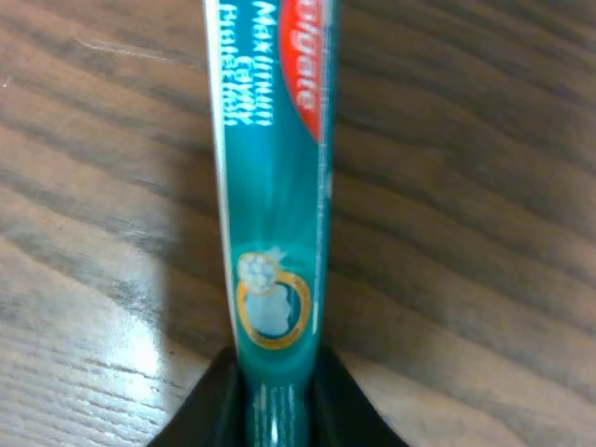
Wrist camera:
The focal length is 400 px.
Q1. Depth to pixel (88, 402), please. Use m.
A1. 0.096 m.

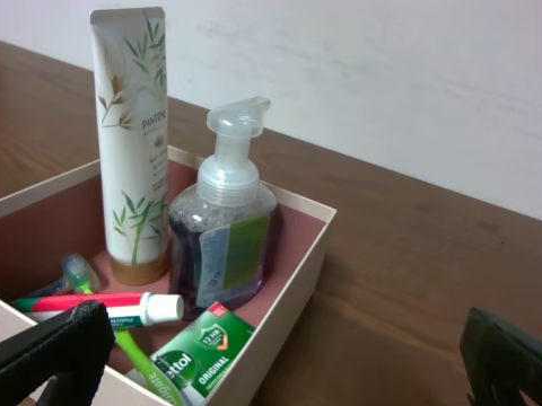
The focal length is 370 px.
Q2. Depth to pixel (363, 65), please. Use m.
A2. 0.559 m.

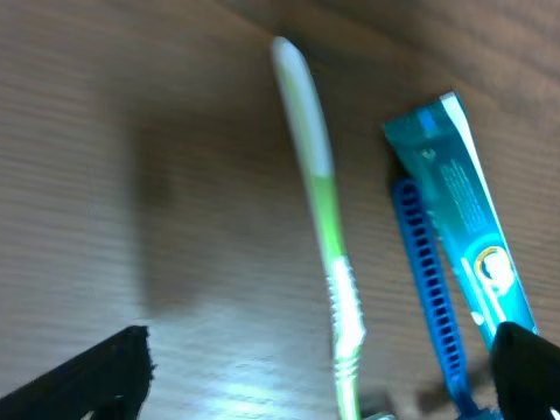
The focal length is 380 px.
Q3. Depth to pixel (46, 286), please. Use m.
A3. 0.140 m.

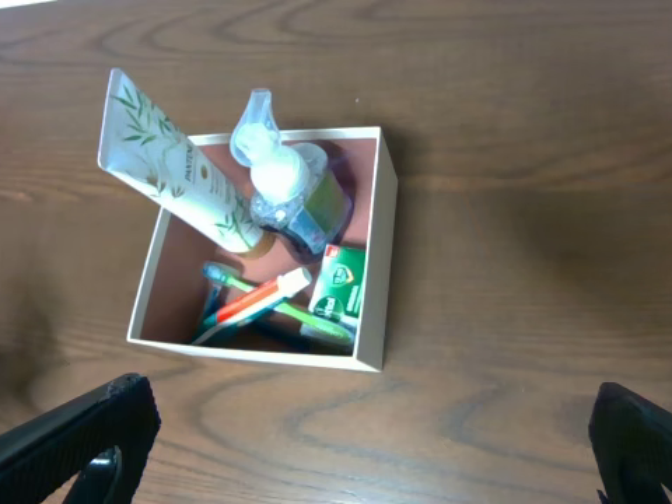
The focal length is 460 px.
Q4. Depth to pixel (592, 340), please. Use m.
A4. 0.354 m.

